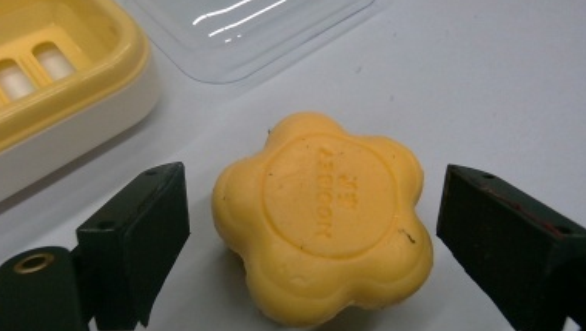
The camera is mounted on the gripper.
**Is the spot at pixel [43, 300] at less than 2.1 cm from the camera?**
No

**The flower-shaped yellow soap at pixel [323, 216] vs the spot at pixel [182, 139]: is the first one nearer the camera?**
Yes

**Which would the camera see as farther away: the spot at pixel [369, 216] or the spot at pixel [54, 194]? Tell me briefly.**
The spot at pixel [54, 194] is further away.

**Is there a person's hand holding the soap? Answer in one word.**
No

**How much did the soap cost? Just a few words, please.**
Can't tell from the photo.

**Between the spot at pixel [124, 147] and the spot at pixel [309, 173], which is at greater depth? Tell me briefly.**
I'd go with the spot at pixel [124, 147].

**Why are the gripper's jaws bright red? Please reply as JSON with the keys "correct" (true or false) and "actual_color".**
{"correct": false, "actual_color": "black"}

